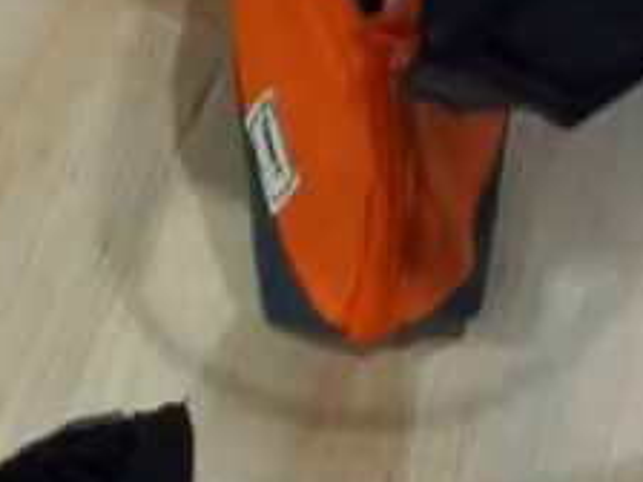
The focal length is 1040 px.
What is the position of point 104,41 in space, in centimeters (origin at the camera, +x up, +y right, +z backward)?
(8.0, -8.8, -42.3)

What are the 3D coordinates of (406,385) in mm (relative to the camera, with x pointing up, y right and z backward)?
(-52, 30, -373)

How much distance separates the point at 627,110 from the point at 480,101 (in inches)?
8.49

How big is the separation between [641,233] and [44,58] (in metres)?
0.239

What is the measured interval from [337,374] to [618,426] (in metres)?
0.099

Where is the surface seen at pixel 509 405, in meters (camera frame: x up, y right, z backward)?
(-0.058, 0.065, -0.374)

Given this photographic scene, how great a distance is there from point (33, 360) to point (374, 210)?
146 millimetres

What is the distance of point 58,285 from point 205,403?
71mm

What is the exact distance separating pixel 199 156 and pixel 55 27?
8.3cm

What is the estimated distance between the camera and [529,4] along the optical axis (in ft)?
0.652

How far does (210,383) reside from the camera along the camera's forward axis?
367 millimetres

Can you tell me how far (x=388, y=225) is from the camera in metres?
0.297

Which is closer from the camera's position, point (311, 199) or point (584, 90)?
point (584, 90)

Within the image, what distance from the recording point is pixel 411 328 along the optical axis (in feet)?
1.254

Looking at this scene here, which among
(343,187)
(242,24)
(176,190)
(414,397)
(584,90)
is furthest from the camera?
(176,190)

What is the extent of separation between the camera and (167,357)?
37.0cm

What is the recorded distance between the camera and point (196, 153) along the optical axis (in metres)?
0.405

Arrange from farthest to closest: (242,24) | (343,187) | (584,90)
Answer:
(242,24) → (343,187) → (584,90)

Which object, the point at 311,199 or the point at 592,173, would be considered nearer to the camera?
the point at 311,199

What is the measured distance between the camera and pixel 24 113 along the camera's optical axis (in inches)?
16.02

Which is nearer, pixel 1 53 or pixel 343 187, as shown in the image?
pixel 343 187

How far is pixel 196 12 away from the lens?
1.420ft

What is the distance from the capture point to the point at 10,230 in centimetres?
38.5
